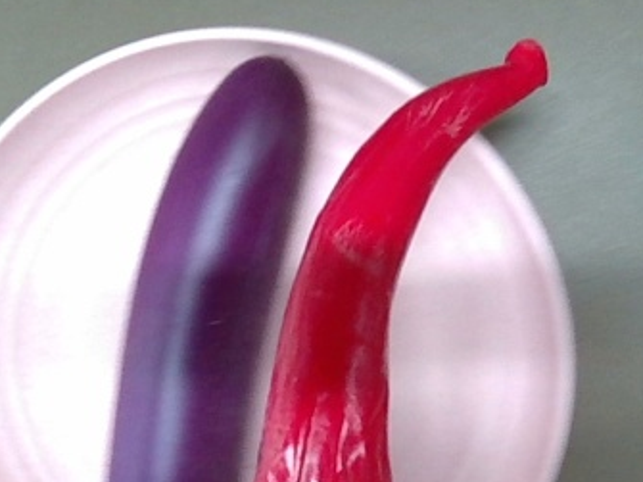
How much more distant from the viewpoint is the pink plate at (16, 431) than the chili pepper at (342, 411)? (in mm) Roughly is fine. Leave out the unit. 96
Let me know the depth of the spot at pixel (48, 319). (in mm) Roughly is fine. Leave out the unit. 242
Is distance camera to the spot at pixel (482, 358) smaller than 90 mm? no
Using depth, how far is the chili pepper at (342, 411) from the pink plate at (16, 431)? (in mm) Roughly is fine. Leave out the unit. 143
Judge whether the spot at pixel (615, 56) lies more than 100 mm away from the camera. yes
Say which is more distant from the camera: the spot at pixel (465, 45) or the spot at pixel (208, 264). spot at pixel (465, 45)
